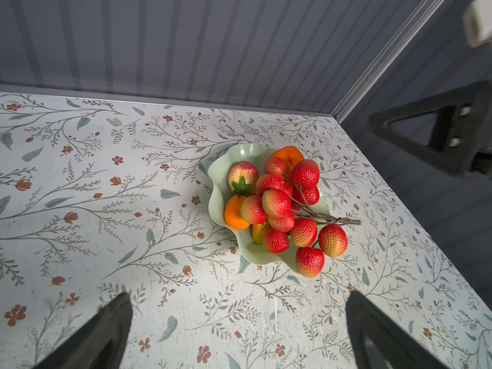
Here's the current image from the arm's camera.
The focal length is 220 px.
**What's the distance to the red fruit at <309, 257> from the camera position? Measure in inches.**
Roughly 10.8in from the viewpoint.

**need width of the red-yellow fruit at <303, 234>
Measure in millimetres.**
It's about 36mm across.

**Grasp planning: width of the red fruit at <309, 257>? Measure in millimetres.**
Just about 35mm.

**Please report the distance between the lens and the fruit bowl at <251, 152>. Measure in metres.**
Its depth is about 0.415m.

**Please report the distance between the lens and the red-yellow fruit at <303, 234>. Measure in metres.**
About 0.289m.

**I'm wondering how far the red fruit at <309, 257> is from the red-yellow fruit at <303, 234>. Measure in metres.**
They're about 0.028m apart.

